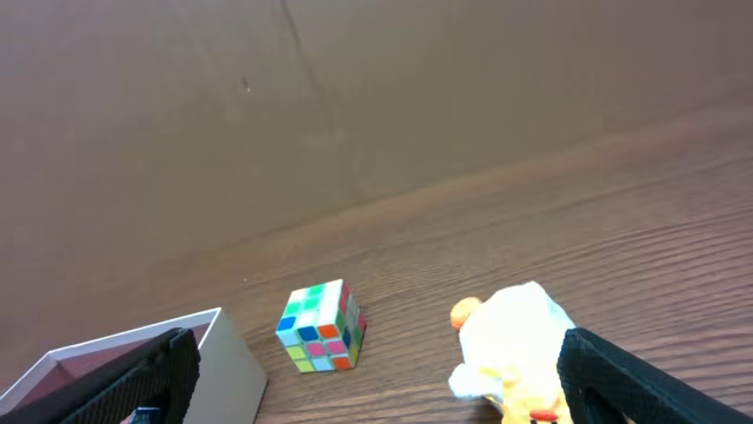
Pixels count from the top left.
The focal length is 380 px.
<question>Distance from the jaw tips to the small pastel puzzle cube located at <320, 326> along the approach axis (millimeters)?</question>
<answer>approx. 180 mm</answer>
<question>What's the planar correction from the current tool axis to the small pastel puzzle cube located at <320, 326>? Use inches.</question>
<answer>left: 1.8 in and down: 6.0 in</answer>
